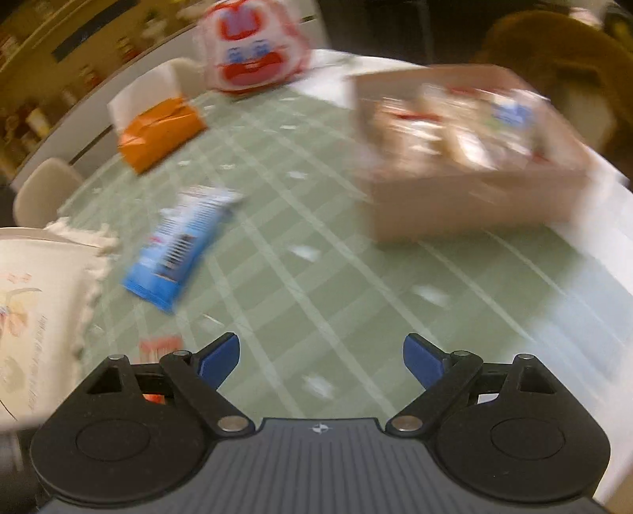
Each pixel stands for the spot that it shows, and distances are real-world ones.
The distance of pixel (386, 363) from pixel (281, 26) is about 54 centimeters.
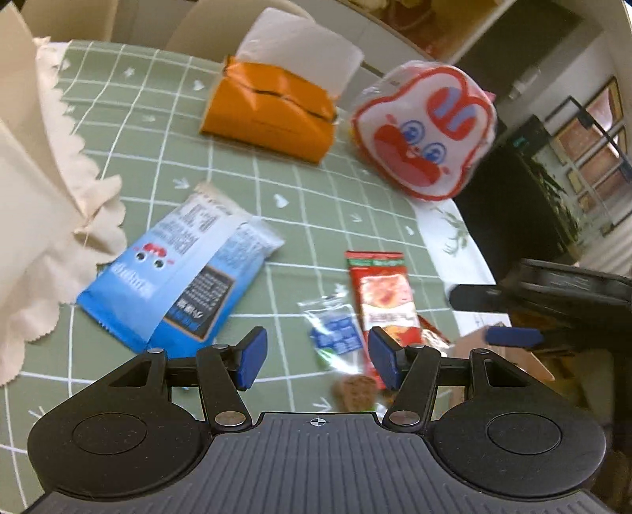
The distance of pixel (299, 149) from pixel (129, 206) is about 20 centimeters.
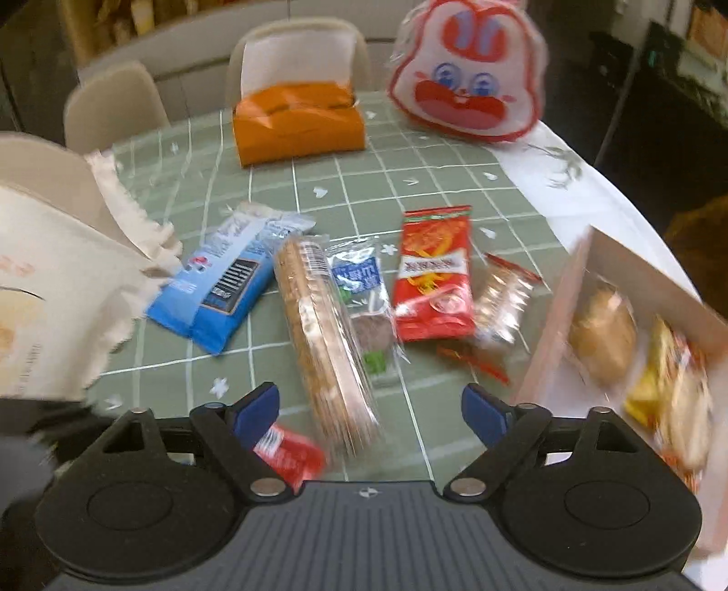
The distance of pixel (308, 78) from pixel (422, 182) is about 18 centimeters.
